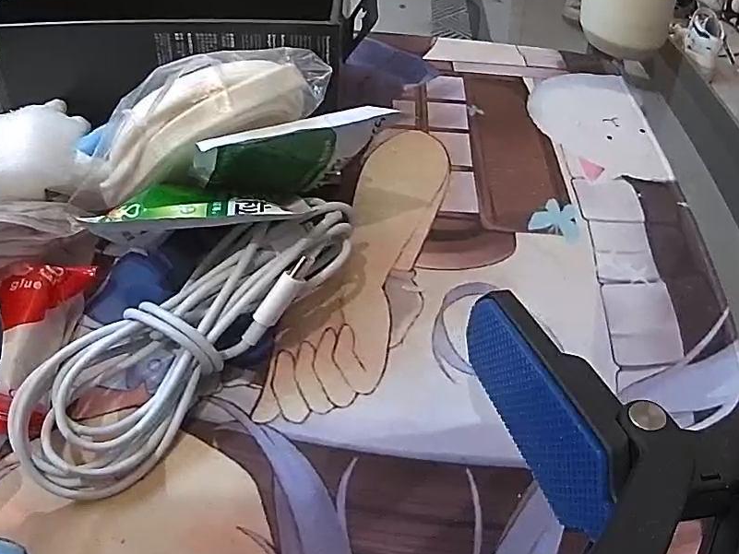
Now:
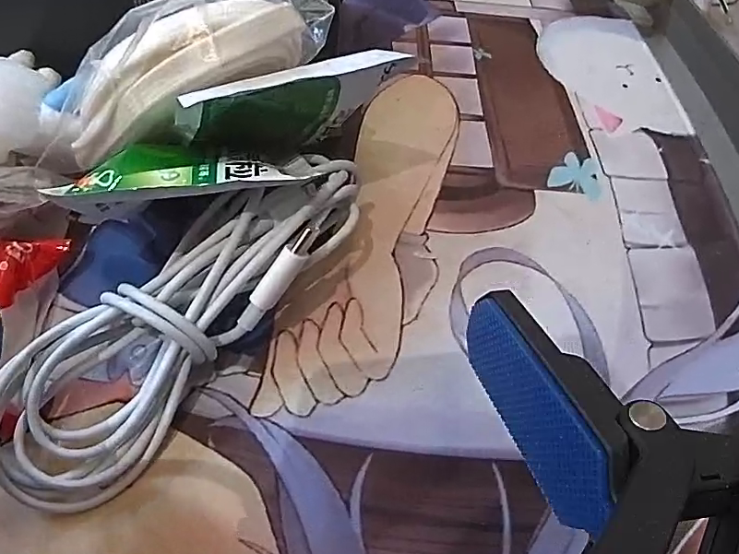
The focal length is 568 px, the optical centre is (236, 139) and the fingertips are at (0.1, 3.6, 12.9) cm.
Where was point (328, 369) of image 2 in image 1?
[321, 383]
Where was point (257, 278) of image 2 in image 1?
[260, 300]
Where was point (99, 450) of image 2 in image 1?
[116, 444]
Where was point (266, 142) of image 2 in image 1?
[271, 187]
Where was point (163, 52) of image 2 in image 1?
[185, 104]
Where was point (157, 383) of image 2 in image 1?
[169, 390]
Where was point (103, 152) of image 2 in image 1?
[129, 191]
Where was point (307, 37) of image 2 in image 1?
[308, 94]
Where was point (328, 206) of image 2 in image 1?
[324, 241]
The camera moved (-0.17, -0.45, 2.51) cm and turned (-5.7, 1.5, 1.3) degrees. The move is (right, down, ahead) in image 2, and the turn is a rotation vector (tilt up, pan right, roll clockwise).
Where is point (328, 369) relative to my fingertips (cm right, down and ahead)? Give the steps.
Match in image 1: (321, 383)
Lens distortion: too large to triangulate
Depth ≈ 14.4 cm
Right of the camera ≈ 2.5 cm
Down from the camera ≈ 6.3 cm
Offset = (right, down, depth) - fingertips = (2.5, 6.3, 14.4) - (0.1, 3.6, 12.9) = (2.4, 2.7, 1.5) cm
Between the fingers? no
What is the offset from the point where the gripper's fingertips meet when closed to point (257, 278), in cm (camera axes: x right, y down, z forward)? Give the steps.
Match in image 1: (260, 300)
Lens distortion: small
Corrected for the turn = (260, 300) rotated by (5.7, -1.5, -1.3) degrees = (248, 240)
Parallax in y = 240 - 278 = -38 px
Pixels from centre = 240 - 139 = 101 px
Depth = (focal length * move down - pixels from centre * move ahead) / parallax = (568 * (-0.45) - 101 * 2.51) / (-38) = (-255.6 - 253.51) / (-38) = -509.11 / (-38) = 13.4 cm
Right of the camera = (x - centre x) * depth / focal length = (257 - 236) * 13.4 / 568 = 0.5 cm
Down from the camera = (y - centre y) * depth / focal length = (278 - 139) * 13.4 / 568 = 3.3 cm
Offset = (right, down, depth) - fingertips = (0.5, 3.3, 13.4) - (0.1, 3.6, 12.9) = (0.4, -0.3, 0.5) cm
Between the fingers? maybe
